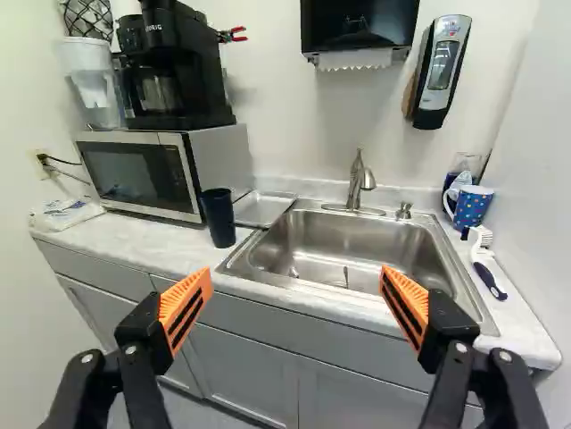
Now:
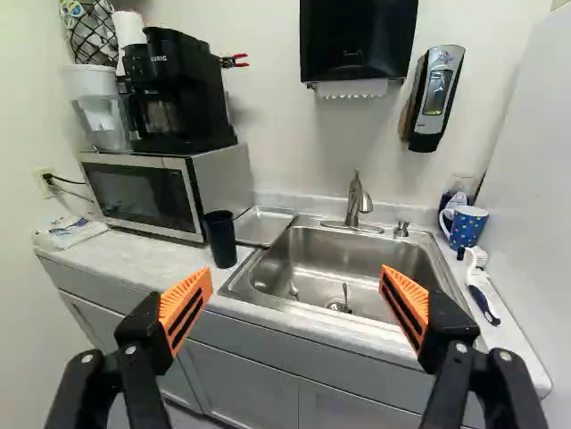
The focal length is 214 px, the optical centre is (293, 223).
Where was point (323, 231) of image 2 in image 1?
[324, 214]
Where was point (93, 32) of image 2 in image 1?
[86, 8]
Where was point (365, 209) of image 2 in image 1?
[367, 186]
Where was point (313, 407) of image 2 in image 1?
[314, 387]
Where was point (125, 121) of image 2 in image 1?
[120, 99]
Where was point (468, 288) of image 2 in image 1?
[474, 265]
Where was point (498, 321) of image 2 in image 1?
[505, 296]
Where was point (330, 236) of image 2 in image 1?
[331, 220]
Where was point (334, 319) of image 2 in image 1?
[335, 295]
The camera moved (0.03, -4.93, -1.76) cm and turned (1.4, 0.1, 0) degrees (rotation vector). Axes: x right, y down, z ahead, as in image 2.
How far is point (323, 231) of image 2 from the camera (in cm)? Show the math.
Match in image 1: (324, 214)
Lens distortion: small
Corrected for the turn = (324, 214) rotated by (-1.4, -0.1, 0) degrees = (324, 219)
Shift in y = 219 − 231 = -12 px
Pixels from centre = 219 − 223 = -4 px
Depth = (focal length × move down − pixels from centre × move ahead) ÷ shift = (214 × (-4.93) − (-4) × (-1.76)) ÷ (-12) = (-1055.02 − 7.04) ÷ (-12) = -1062.06 ÷ (-12) = 88.5 cm
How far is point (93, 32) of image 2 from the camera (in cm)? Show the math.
Match in image 1: (86, 8)
Lens distortion: too large to triangulate
Depth by eye ≈ 75.0 cm
